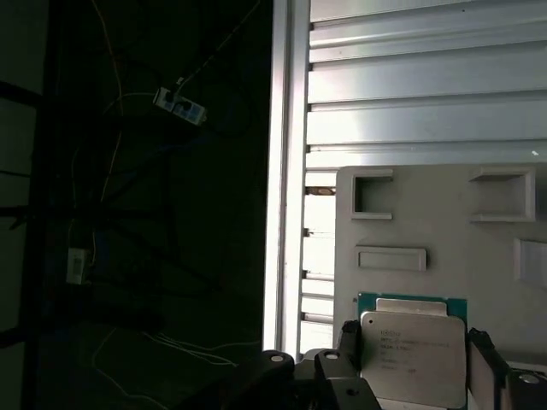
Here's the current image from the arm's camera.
Input: So which is further, the cpu located at (x=414, y=357) or point (x=466, y=289)?
A: point (x=466, y=289)
B: the cpu located at (x=414, y=357)
Output: A
Input: Distance of point (x=142, y=266) from the lens?
A: 2546 millimeters
B: 10335 millimeters
C: 5129 millimeters
D: 1263 millimeters
Output: D
Input: Please tell me the depth of point (x=79, y=353) as seen from the camera.
A: 5382 millimeters
B: 1338 millimeters
C: 2684 millimeters
Output: B
Input: Say the depth of point (x=158, y=70).
A: 1248 millimeters
B: 724 millimeters
Output: A
Input: What's the range from the camera to point (x=429, y=82)?
A: 62 millimeters
B: 286 millimeters
C: 103 millimeters
D: 172 millimeters
Output: B
Input: Point (x=429, y=82) and the cpu located at (x=414, y=357): distance?
A: 240 millimeters
B: 913 millimeters
C: 374 millimeters
D: 584 millimeters
Output: A
Input: What's the depth of point (x=391, y=219) in this frame?
A: 286 millimeters
B: 69 millimeters
C: 111 millimeters
D: 178 millimeters
Output: A
